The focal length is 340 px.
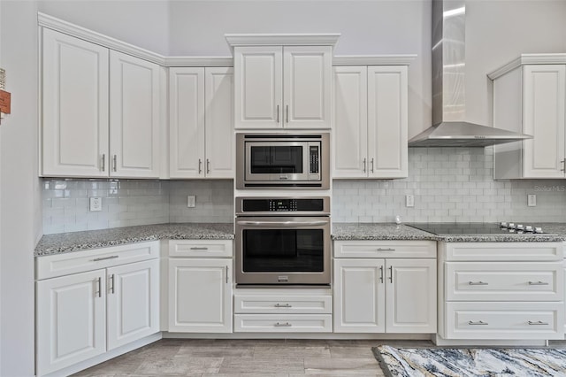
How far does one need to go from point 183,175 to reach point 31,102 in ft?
4.00

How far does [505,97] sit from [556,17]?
1.04 metres

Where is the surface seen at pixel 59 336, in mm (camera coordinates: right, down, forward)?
(-1420, 942, 2170)

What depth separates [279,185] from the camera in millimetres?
2760

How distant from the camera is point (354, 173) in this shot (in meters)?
3.06

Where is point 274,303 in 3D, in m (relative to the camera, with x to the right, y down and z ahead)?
(-0.07, 0.93, 2.74)

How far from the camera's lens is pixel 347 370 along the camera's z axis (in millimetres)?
2387

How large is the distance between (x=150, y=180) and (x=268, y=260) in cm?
145

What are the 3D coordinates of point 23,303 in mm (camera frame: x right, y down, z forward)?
(-1524, 678, 2004)

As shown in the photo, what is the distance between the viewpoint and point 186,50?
3414 millimetres

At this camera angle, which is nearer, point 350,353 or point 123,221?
point 350,353

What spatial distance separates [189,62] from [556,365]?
145 inches

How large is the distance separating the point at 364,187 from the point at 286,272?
4.01 ft

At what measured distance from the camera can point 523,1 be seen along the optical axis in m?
3.37

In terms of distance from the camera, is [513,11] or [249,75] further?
[513,11]

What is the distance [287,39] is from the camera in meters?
2.72

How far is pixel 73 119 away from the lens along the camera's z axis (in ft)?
8.07

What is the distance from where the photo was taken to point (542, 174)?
3033mm

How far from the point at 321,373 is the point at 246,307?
2.47ft

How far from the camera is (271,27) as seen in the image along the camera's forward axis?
342cm

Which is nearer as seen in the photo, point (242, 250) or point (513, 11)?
point (242, 250)
